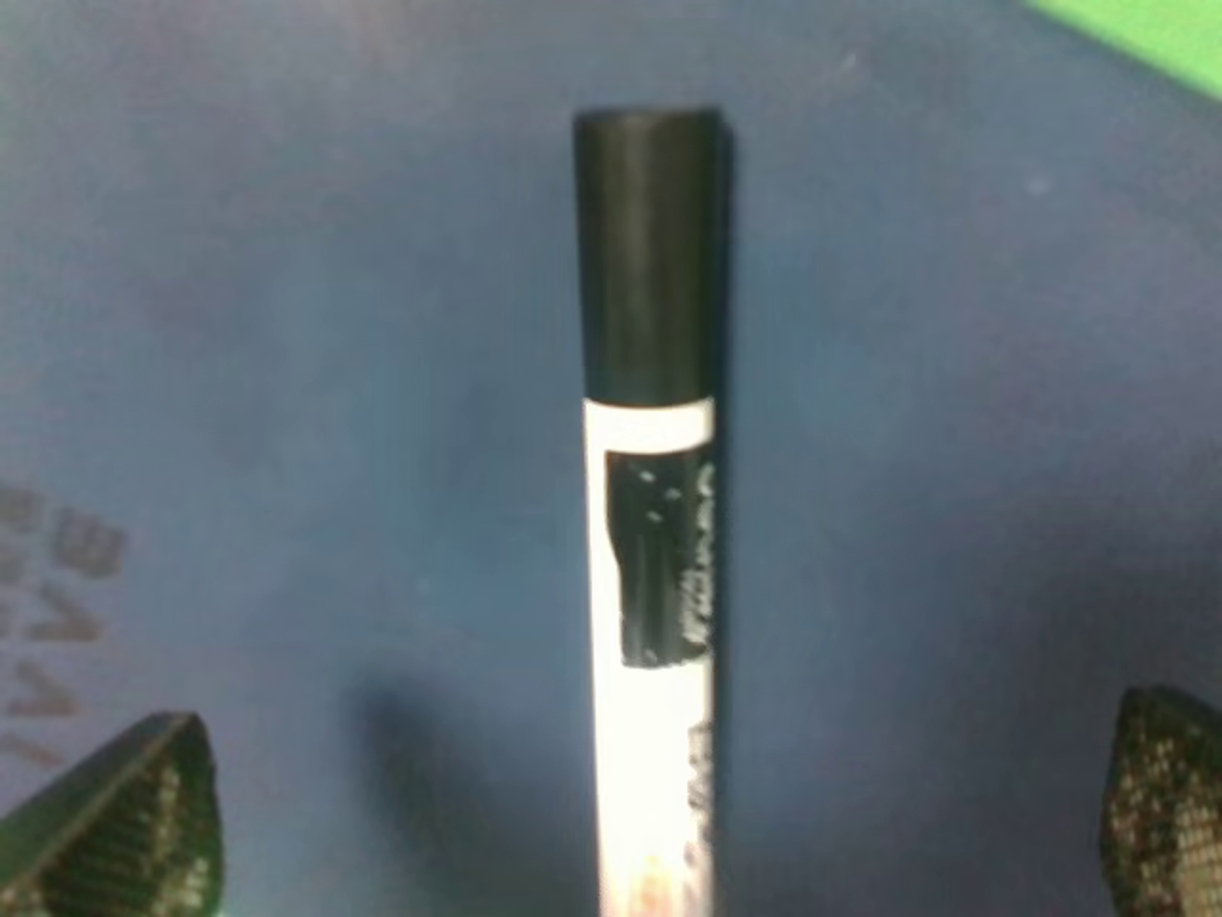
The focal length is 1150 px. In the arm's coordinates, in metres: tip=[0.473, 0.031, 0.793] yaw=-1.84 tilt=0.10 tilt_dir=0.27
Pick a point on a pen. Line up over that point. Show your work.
Pen: pixel (650, 497)
Where the gripper would land: (653, 667)
Error right in the picture ~ -0.001 m
Error up in the picture ~ 0.022 m
Picture right, in the arm's axes = (cos(yaw), sin(yaw)) = (cos(-1.84), sin(-1.84)) = (-0.266, -0.964)
Picture up, in the arm's axes = (-sin(yaw), cos(yaw)) = (0.964, -0.266)
Move = error right * picture right + error up * picture up = -0.001 * (-0.266, -0.964) + 0.022 * (0.964, -0.266) = (0.021, -0.005) m
Goal = tip + move = (0.473, 0.031) + (0.021, -0.005) = (0.494, 0.026) m
Length of the move = sqrt(0.021**2 + (-0.005)**2) = 0.022 m
Lined up before moving (within 0.02 m)? 0.022 >= 0.02, so no
